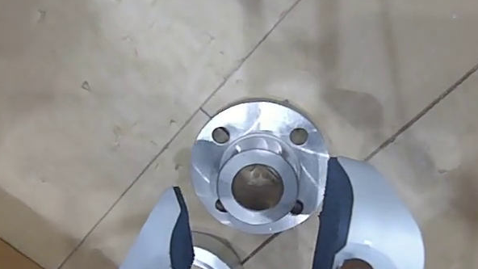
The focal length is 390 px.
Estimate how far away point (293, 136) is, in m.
0.158
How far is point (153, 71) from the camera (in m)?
0.149
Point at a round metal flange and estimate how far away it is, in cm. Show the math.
Pixel: (258, 175)
Opposite edges: (248, 232), (269, 100)
Span in pixels = √((269 − 248)² + (232 − 100)²) = 134 px
Actual span ≈ 5.7 cm
Depth = focal length × actual span ÷ span in pixels = 390 × 5.7 ÷ 134 = 16.6 cm
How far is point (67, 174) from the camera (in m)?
0.168
